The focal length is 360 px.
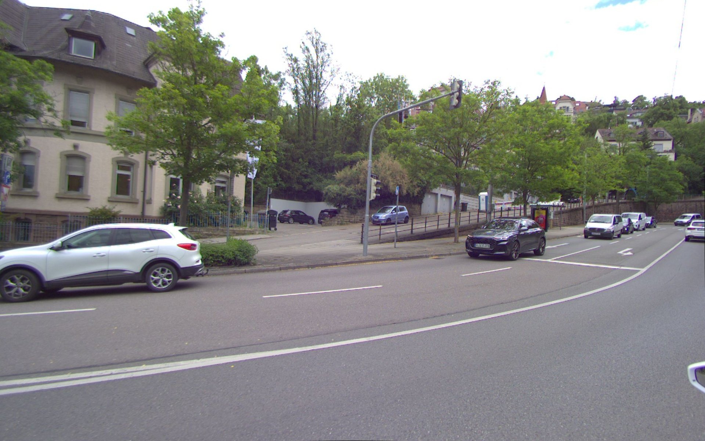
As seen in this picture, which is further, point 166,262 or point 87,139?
point 87,139

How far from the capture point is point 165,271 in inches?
340

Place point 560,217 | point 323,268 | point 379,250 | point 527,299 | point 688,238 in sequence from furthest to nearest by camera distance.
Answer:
1. point 560,217
2. point 688,238
3. point 379,250
4. point 323,268
5. point 527,299

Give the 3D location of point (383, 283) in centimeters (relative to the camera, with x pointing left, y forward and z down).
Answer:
(-73, 921, 147)

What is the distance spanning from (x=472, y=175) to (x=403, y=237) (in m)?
5.02

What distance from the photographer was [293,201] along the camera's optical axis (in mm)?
41264

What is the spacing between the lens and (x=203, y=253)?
892cm

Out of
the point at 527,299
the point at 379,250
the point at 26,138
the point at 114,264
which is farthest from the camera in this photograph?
the point at 26,138

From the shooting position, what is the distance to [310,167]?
147ft

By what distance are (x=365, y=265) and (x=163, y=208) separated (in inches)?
602

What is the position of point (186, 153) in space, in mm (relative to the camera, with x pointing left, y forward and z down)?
(5781, 12399, -2283)

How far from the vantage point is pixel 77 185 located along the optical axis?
24.9m

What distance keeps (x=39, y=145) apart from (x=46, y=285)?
17.3 metres

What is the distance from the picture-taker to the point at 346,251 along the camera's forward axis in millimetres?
15462

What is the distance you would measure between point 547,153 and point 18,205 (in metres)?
33.5

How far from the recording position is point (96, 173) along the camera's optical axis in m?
20.9

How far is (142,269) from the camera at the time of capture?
8396 millimetres

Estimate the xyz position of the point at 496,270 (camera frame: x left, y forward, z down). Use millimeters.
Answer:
(-4448, 11362, 1435)

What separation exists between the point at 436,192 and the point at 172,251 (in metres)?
34.1

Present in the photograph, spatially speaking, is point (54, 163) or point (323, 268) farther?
point (54, 163)

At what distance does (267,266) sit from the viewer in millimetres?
12362

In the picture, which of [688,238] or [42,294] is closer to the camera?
[42,294]

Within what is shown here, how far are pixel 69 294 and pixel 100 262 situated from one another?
1.04 metres
